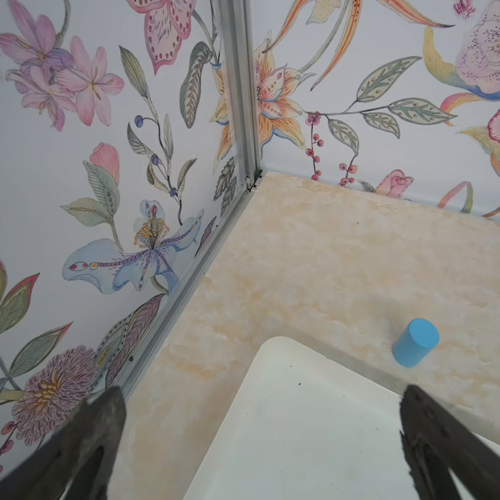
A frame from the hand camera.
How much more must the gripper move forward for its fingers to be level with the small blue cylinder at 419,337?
I'd say 15.1 centimetres.
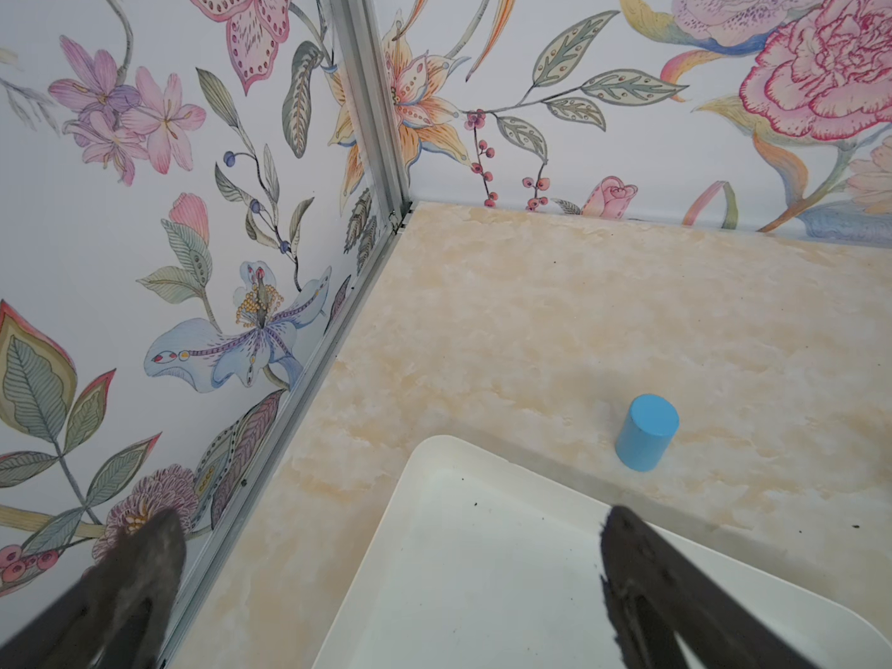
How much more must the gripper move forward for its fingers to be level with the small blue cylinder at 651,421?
I'd say 15.6 centimetres.
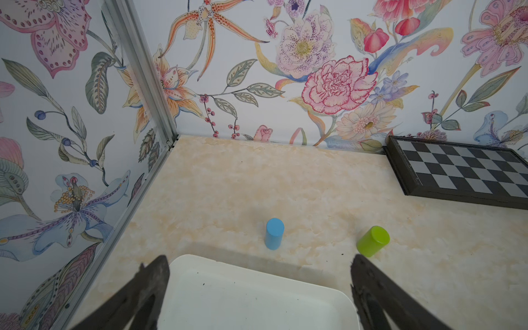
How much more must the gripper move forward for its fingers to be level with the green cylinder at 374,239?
I'd say 14.8 centimetres.
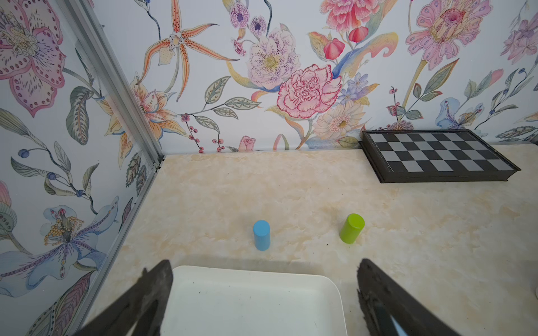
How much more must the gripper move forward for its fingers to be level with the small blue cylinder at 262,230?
I'd say 18.3 centimetres.
